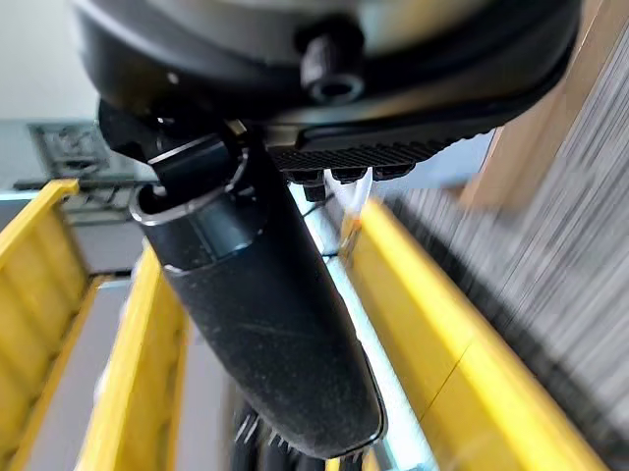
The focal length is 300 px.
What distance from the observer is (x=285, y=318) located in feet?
0.22

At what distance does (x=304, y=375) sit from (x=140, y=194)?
0.06m

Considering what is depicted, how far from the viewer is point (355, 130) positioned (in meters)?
0.06

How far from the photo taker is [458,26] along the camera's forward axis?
4.6 centimetres

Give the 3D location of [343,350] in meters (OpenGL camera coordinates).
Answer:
(0.008, -0.029, -0.081)

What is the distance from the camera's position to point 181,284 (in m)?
0.06

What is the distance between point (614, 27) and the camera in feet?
1.69

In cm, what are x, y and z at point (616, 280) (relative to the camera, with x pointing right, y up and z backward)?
(60.2, -7.0, -58.1)

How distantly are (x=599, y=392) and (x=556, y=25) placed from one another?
874 mm

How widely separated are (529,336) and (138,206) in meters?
0.96

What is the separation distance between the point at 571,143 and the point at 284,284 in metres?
0.84

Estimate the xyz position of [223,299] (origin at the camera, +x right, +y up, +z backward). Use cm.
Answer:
(-1.9, -1.2, -6.4)

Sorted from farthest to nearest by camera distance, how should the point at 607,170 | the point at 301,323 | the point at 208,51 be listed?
1. the point at 607,170
2. the point at 301,323
3. the point at 208,51

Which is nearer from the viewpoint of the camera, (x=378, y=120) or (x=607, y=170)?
(x=378, y=120)

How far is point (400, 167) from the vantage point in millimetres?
104

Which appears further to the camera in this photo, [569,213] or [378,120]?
[569,213]

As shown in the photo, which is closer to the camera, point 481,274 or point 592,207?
point 592,207

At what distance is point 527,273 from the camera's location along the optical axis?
774 millimetres

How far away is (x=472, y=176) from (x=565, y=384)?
531mm

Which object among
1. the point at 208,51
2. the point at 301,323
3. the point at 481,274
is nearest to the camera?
the point at 208,51

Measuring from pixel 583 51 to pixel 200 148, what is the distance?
78.4 centimetres

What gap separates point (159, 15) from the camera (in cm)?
4.4

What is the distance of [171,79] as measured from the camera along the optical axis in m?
0.05
